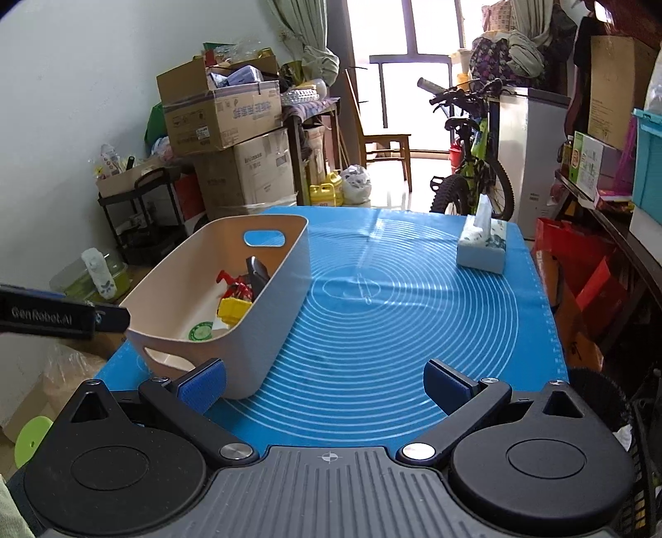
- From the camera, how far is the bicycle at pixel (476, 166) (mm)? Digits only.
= 1044
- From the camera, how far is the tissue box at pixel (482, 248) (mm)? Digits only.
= 495
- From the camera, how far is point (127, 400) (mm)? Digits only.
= 75
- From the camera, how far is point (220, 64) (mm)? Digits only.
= 1110
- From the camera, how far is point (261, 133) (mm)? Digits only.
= 1167
